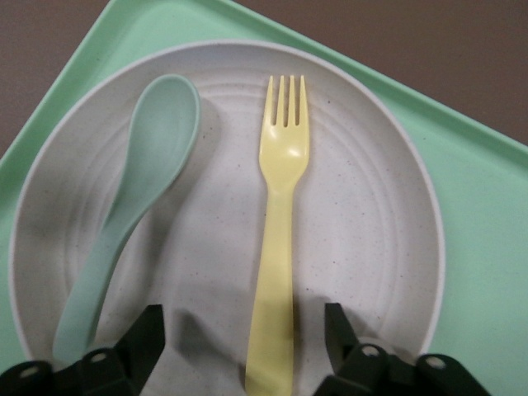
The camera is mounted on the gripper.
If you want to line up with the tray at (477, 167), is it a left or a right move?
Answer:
right
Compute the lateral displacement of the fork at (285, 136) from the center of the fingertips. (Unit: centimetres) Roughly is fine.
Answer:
right 2 centimetres
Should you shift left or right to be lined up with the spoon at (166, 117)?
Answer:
left
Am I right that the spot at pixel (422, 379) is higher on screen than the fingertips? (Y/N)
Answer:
N
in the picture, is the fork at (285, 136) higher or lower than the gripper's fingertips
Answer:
higher
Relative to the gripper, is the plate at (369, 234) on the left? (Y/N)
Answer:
N
